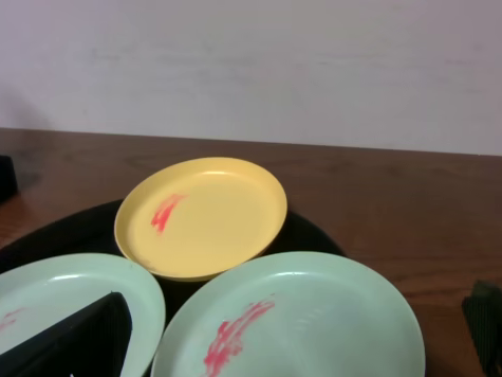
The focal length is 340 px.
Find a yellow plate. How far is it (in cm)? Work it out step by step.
Pixel: (201, 216)
Endpoints: (123, 253), (277, 181)
Apparent span = sqrt((277 - 123)**2 + (253 - 181)**2) = 170 px
Actual span ~ 17.8 cm
Distance = focal length * actual span / apparent span = 340 * 17.8 / 170 = 35.6 cm
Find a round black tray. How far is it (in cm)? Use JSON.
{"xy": [81, 233], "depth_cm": 37.6}
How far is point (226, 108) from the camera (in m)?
0.603
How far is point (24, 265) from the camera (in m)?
0.336
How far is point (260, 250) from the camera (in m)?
0.324
